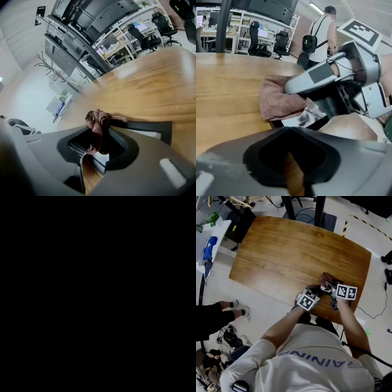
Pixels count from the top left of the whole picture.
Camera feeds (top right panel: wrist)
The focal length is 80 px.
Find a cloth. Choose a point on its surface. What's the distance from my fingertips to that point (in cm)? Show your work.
Where the fingertips would meet: at (290, 123), depth: about 11.0 cm
Cloth: at (276, 97), depth: about 12.2 cm
Forward = object depth - fingertip depth = 12.2 - 11.0 = 1.2 cm
Right of the fingertips: about -2.2 cm
Down from the fingertips: about -3.7 cm
Distance = sqrt(forward^2 + right^2 + down^2) = sqrt(1.2^2 + (-2.2)^2 + (-3.7)^2) = 4.5 cm
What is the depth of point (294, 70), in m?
0.412
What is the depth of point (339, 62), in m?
0.098
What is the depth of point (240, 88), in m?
0.174
